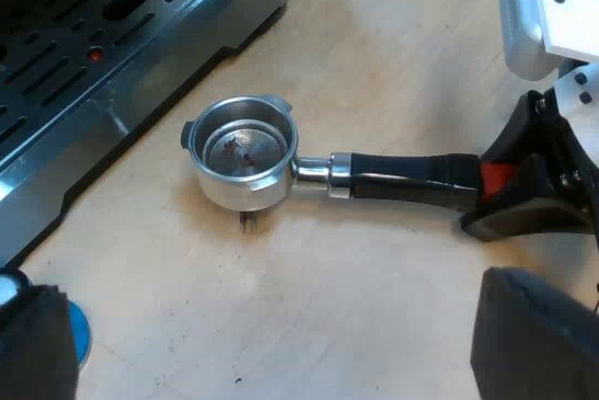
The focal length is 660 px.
> Identify the direction, left or right, in which the glossy black handle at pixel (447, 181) must move to be horizontally centred in the picture.
left
> I need to know whether the glossy black handle is too wide for fingers that open to 10 millimetres. Is it?
Yes
